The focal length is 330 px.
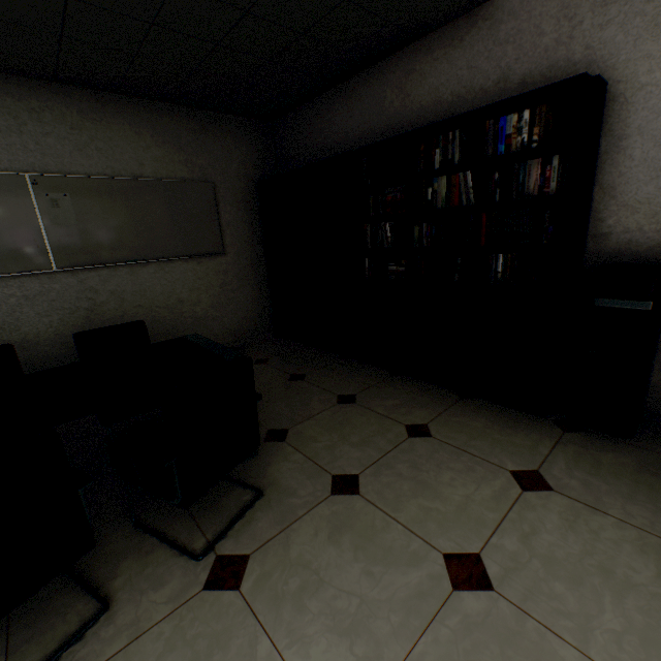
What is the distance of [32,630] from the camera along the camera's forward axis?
1.33m

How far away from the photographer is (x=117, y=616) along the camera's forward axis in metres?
1.35

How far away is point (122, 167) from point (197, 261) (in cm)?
123

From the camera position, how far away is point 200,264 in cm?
429

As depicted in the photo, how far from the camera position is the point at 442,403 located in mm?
2791

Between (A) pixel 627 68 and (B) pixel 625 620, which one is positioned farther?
(A) pixel 627 68

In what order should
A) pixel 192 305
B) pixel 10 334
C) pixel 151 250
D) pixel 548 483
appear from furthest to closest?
pixel 192 305 > pixel 151 250 > pixel 10 334 > pixel 548 483

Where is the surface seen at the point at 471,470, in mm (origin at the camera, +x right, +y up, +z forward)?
(855, -849, 2004)

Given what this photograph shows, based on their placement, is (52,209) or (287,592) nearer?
(287,592)

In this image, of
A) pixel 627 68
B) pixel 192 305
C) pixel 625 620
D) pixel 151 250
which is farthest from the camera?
pixel 192 305

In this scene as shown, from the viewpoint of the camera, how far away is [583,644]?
115 centimetres

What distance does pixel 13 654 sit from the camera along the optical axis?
1.25 meters

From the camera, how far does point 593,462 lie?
2.00 meters

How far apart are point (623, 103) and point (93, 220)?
454 centimetres

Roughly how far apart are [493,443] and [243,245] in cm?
388

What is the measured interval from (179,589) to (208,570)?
0.41ft

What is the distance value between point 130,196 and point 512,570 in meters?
4.49

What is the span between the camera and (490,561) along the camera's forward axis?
1.46 m

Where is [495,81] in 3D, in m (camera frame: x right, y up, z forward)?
(1.26, 1.91, 2.54)

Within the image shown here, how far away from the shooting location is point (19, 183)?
306 cm

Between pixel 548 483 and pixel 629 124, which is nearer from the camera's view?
pixel 548 483

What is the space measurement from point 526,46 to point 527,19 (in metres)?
0.17

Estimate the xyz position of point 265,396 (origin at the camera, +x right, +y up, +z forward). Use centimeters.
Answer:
(-62, -63, 316)
